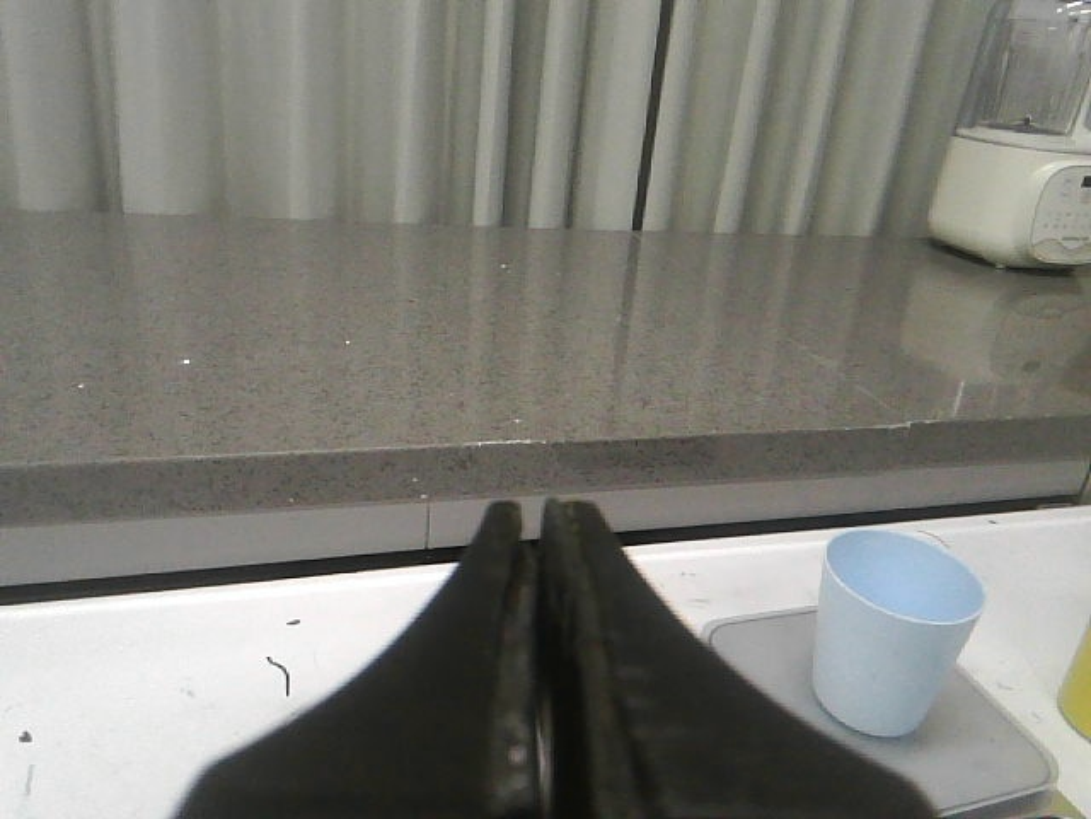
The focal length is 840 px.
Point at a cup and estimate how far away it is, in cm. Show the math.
Pixel: (895, 623)
Opposite edges: (881, 738), (910, 533)
Size in pixels = sqrt((910 - 881)**2 + (738 - 533)**2) = 207 px
Actual size ~ 10.1 cm
Distance from the camera = focal length * actual size / size in pixels = 840 * 10.1 / 207 = 41.0 cm
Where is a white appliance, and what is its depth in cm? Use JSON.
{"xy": [1023, 154], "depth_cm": 111.2}
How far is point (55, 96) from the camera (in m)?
0.966
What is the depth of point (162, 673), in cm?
47.5
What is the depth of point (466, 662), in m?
0.072
